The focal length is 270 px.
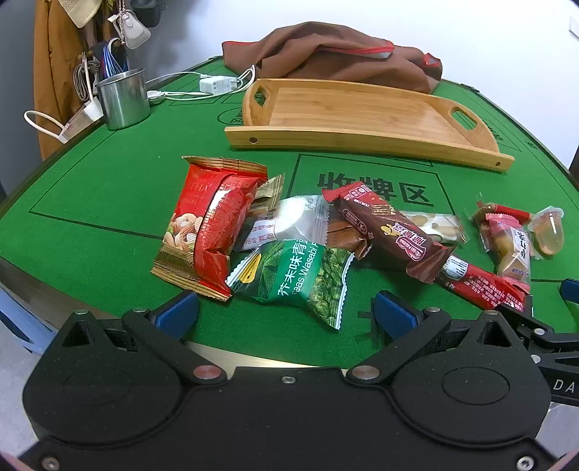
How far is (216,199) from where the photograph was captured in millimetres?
153

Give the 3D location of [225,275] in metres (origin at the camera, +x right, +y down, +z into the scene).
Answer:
(-0.036, 0.027, 0.153)

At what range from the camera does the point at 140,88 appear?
36.1 centimetres

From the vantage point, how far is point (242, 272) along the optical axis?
151 millimetres

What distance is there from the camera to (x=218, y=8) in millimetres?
720

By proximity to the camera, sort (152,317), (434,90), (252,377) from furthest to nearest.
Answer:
1. (434,90)
2. (152,317)
3. (252,377)

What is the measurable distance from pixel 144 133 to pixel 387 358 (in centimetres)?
41.4

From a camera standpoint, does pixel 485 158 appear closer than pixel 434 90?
Yes

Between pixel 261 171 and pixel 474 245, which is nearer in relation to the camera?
pixel 261 171

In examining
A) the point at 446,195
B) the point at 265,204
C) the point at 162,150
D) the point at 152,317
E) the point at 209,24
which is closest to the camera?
the point at 152,317

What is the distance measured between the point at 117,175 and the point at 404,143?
330 mm

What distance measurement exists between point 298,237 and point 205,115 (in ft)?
1.034

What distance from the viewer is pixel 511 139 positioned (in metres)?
0.401

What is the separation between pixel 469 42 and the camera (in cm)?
62.8

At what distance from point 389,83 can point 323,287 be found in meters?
0.470

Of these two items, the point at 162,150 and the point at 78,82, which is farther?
the point at 78,82

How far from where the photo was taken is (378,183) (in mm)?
248

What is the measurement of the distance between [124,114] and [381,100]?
0.445 meters

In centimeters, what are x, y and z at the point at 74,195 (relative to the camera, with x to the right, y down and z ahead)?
(-25.0, -3.8, 24.1)

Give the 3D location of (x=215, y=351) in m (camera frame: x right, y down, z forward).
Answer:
(-0.037, 0.062, 0.123)

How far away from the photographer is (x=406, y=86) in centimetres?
44.1

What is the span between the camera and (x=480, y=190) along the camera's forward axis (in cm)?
25.1

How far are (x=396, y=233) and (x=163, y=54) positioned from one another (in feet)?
3.832
